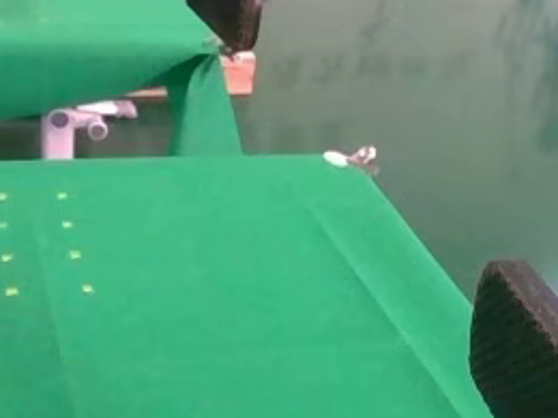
Operator: If you measured straight from the surface at column 207, row 271 to the surface at column 48, row 215 with a ruler, what would you get? Reply in plain English.
Robot: Approximately 0.19 meters.
Operator: How far into the scene is the surface at column 48, row 215, counting from the camera? Reply in plain English.
Robot: Roughly 0.96 meters.
Operator: distance camera the surface at column 385, row 65
Reply in plain English.
Robot: 2.70 meters or so.
Operator: I'd like the distance from the camera to the surface at column 524, row 193. Reply in plain English.
Robot: Around 2.19 meters.
Operator: Say which is more distant from the camera: the surface at column 383, row 129 or the surface at column 207, row 271. Reply in plain English.
Robot: The surface at column 383, row 129 is the farther one.
Operator: Of the two, the surface at column 43, row 22 and the surface at column 282, row 224, which one is farther back? Reply in plain English.
Robot: The surface at column 43, row 22 is further.
Operator: Taking depth into account, what's the distance between the surface at column 282, row 224 and the surface at column 385, row 65? Reply in plain English.
Robot: About 1.77 meters apart.
Operator: I'd like to know the distance between the surface at column 383, row 129 and the surface at column 524, row 193. Reply in plain English.
Robot: Close to 0.38 meters.
